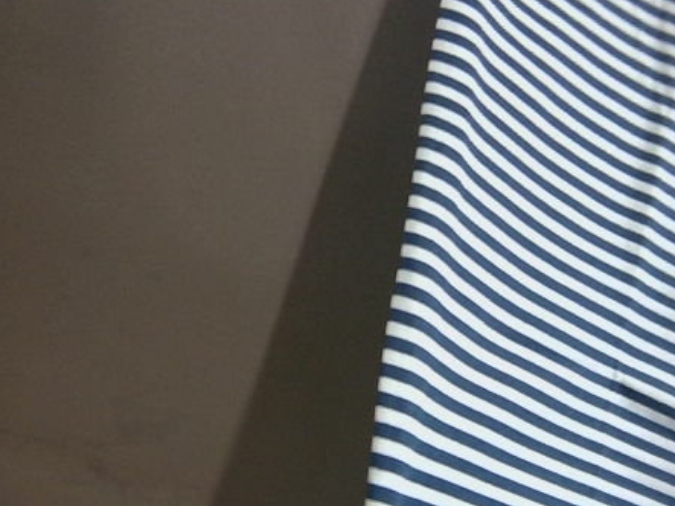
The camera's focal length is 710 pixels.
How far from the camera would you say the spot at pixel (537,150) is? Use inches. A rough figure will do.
roughly 9 inches
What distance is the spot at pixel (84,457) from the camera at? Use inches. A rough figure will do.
roughly 8 inches
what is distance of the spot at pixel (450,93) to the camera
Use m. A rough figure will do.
roughly 0.20 metres
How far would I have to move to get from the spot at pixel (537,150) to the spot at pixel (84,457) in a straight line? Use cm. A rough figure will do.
roughly 17 centimetres
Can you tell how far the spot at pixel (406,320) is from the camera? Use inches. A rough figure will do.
roughly 7 inches
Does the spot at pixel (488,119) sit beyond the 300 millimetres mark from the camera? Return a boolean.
false
